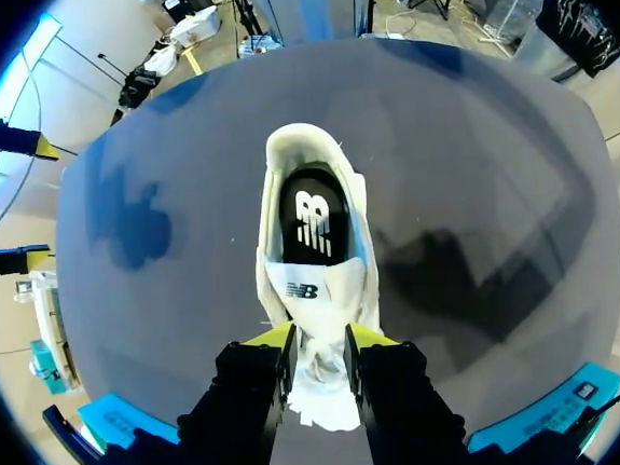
what depth is the spot at [256, 207] at
I need it in centimetres. Number only. 25.6
What's the z-distance of the shoe tongue seen at [310, 315] from the camera (centimetres)? Number only. 12.4
Tell me by how much the spot at [163, 87] is farther from the camera than the spot at [271, 128]. I need it in centimetres. Number only. 109.1
What depth does the camera see the spot at [438, 291] at (centimetres)? Number only. 21.4
Tell me the distance between the camera and the spot at [331, 421]. I need it in centimetres. Number only. 17.1
